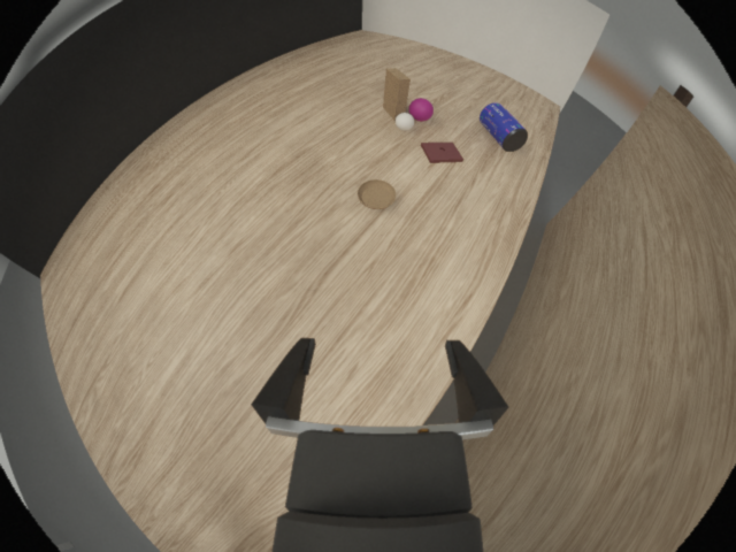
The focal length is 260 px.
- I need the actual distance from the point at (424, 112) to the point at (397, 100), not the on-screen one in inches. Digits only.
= 2.5
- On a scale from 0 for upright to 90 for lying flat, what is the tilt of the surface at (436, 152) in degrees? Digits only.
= 89
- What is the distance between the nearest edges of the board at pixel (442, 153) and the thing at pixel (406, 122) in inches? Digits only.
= 1.8
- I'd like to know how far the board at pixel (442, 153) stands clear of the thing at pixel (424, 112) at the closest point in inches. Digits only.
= 2.9
